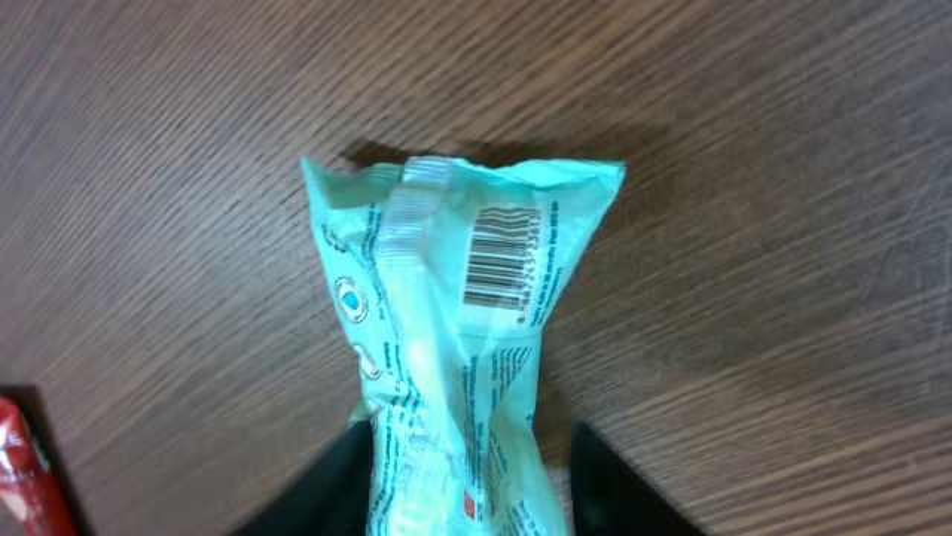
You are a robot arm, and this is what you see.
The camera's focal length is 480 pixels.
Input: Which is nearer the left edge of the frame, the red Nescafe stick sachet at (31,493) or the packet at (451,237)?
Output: the red Nescafe stick sachet
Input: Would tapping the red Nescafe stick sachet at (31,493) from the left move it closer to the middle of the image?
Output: yes
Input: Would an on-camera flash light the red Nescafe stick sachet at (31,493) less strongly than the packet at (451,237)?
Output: yes
